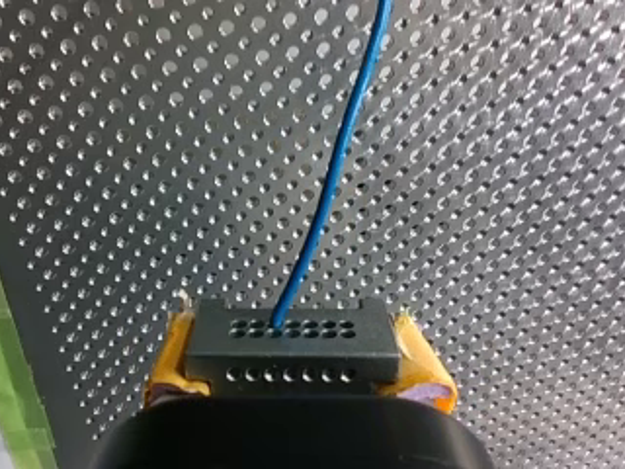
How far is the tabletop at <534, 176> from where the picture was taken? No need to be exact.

It's about 44 centimetres away.

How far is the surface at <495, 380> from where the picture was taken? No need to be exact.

It's about 53 centimetres away.

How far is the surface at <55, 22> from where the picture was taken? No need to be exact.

It's about 36 centimetres away.

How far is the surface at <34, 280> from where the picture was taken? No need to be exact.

It's about 44 centimetres away.

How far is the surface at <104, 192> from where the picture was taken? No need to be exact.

It's about 42 centimetres away.

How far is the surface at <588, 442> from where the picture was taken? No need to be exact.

It's about 58 centimetres away.

